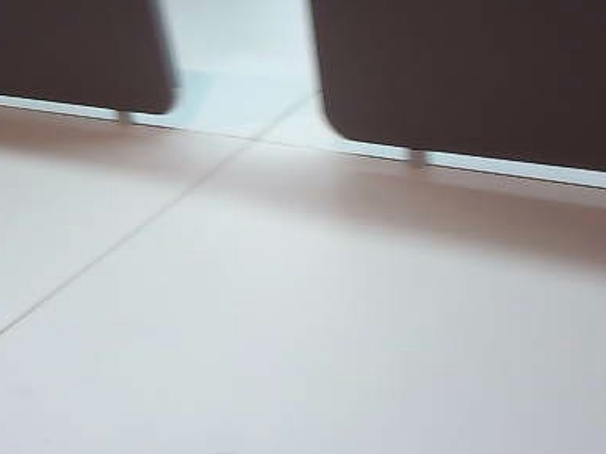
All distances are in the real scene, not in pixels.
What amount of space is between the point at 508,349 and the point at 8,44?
744mm

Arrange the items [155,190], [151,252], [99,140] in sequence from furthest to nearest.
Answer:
[99,140], [155,190], [151,252]

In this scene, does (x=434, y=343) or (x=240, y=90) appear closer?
(x=434, y=343)

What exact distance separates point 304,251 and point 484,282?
151 mm

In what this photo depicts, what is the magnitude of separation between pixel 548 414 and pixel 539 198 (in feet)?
0.857

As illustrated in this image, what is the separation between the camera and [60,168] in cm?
81.5

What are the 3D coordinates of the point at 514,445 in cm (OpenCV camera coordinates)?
(11.9, 12.3, 41.4)

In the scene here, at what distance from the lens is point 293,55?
3.518 ft

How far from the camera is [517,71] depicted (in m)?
0.615

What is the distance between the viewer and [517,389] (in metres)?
0.451

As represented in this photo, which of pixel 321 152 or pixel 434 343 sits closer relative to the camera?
pixel 434 343

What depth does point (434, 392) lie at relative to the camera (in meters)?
0.456

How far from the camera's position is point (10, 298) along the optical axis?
0.593m

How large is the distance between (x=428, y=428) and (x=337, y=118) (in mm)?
381

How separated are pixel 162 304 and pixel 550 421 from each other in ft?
0.969

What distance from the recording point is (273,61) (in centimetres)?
106.1

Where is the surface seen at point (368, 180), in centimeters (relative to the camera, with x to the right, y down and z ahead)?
(6.5, -4.6, 70.8)

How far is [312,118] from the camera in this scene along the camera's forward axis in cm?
86.2

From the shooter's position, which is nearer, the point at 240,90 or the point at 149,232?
the point at 149,232

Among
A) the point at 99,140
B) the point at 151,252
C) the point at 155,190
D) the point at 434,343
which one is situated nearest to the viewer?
the point at 434,343

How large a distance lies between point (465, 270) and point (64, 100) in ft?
1.968

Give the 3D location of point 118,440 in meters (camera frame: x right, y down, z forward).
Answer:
(-0.116, 0.134, 0.444)

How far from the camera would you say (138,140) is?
2.817ft
